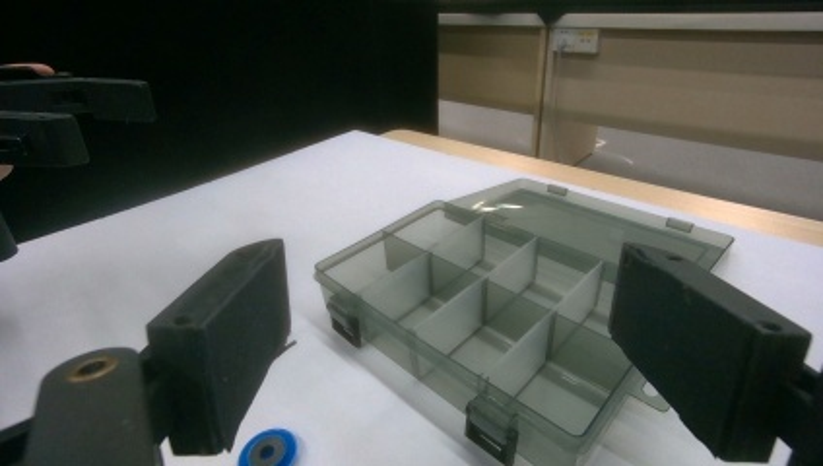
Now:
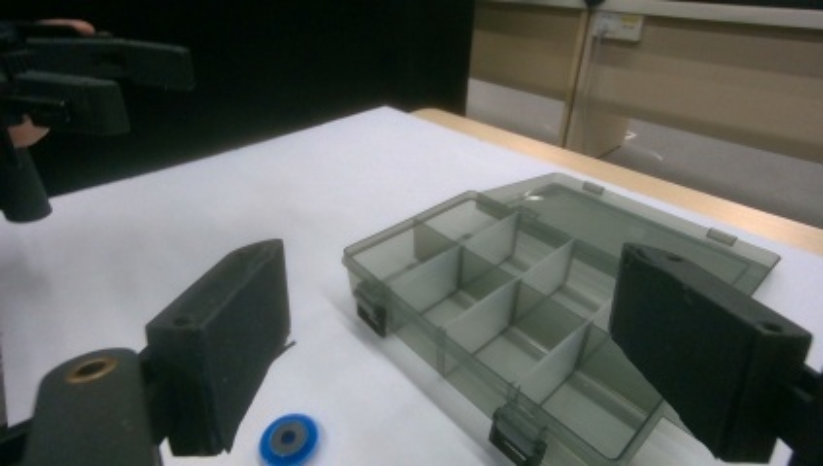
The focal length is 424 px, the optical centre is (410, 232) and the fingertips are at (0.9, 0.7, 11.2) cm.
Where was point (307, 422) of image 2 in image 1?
[286, 435]
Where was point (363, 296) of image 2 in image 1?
[336, 308]
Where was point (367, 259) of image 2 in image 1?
[339, 273]
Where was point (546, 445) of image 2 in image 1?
[518, 432]
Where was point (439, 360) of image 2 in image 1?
[413, 363]
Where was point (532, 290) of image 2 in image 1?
[501, 288]
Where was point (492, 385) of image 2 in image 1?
[463, 380]
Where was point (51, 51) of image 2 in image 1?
[9, 92]
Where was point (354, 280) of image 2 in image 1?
[326, 294]
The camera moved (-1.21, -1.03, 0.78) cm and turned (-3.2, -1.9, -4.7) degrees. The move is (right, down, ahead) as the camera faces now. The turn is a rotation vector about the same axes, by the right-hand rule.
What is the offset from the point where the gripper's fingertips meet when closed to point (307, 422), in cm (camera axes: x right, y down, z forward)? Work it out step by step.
Match in image 1: (286, 435)
Lens distortion: small
Corrected for the turn = (286, 435) rotated by (3.2, 1.9, 4.7) degrees = (289, 395)
Parallax in y = 395 − 422 = -27 px
Pixels from centre = 395 − 232 = 163 px
Depth = (focal length × move down − pixels from centre × move ahead) ÷ parallax = (424 × (-1.03) − 163 × 0.78) ÷ (-27) = (-436.72 − 127.14) ÷ (-27) = -563.86 ÷ (-27) = 20.9 cm
Right of the camera = (x − centre x) × depth ÷ focal length = (307 − 410) × 20.9 ÷ 424 = -5.1 cm
Down from the camera = (y − centre y) × depth ÷ focal length = (422 − 232) × 20.9 ÷ 424 = 9.4 cm
From the fingertips = (right, down, depth) − fingertips = (-5.1, 9.4, 20.9) − (0.9, 0.7, 11.2) = (-6.0, 8.7, 9.7) cm
If I closed now, would that point be between the fingertips? no
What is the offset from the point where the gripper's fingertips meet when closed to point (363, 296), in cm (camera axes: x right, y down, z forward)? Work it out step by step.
Match in image 1: (336, 308)
Lens distortion: small
Corrected for the turn = (336, 308) rotated by (3.2, 1.9, 4.7) degrees = (346, 278)
Parallax in y = 278 − 296 = -18 px
Pixels from centre = 278 − 232 = 46 px
Depth = (focal length × move down − pixels from centre × move ahead) ÷ parallax = (424 × (-1.03) − 46 × 0.78) ÷ (-18) = (-436.72 − 35.88) ÷ (-18) = -472.6 ÷ (-18) = 26.3 cm
Right of the camera = (x − centre x) × depth ÷ focal length = (363 − 410) × 26.3 ÷ 424 = -2.9 cm
Down from the camera = (y − centre y) × depth ÷ focal length = (296 − 232) × 26.3 ÷ 424 = 4.0 cm
From the fingertips = (right, down, depth) − fingertips = (-2.9, 4.0, 26.3) − (0.9, 0.7, 11.2) = (-3.8, 3.3, 15.1) cm
If I closed now, would that point be between the fingertips? no
